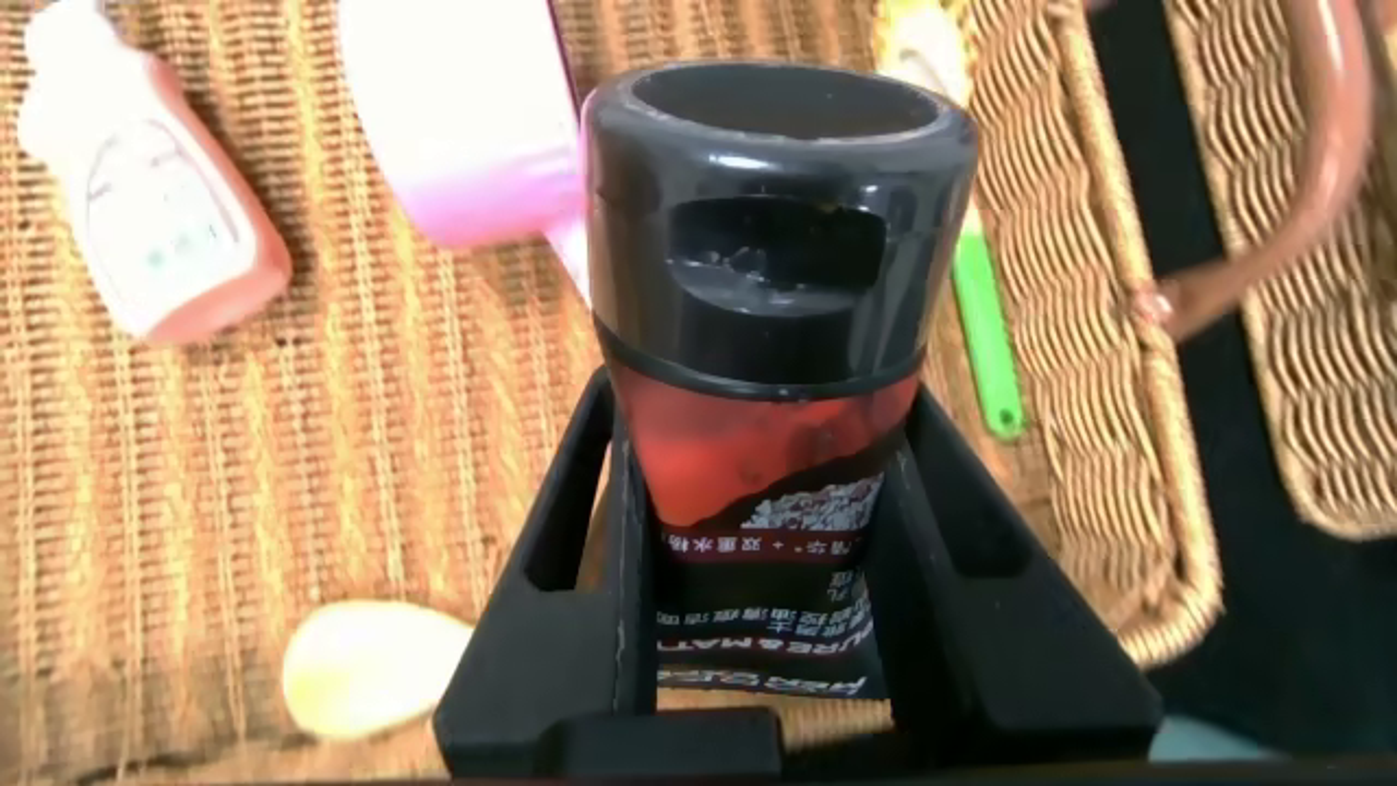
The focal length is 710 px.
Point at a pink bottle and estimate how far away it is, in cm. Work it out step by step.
Position in the image: (153, 186)
Endpoints: (64, 207), (206, 130)
Size in pixels = √((206 - 64)² + (207 - 130)²) = 162 px
Actual size ≈ 5.0 cm
Distance from the camera = focal length × actual size / size in pixels = 710 × 5.0 / 162 = 21.9 cm
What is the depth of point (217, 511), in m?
0.239
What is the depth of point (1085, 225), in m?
0.225
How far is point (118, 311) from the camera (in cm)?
22.1
